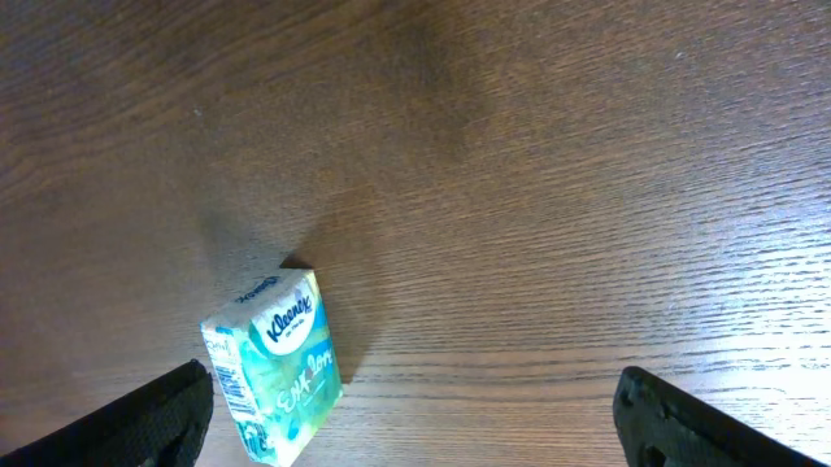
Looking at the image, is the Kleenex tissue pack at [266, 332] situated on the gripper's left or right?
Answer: Easy: left.
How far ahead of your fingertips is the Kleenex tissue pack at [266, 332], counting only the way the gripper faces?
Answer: Still 6.8 centimeters.
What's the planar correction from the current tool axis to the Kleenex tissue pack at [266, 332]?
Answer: Shift 6.0 centimeters left and 3.8 centimeters down.
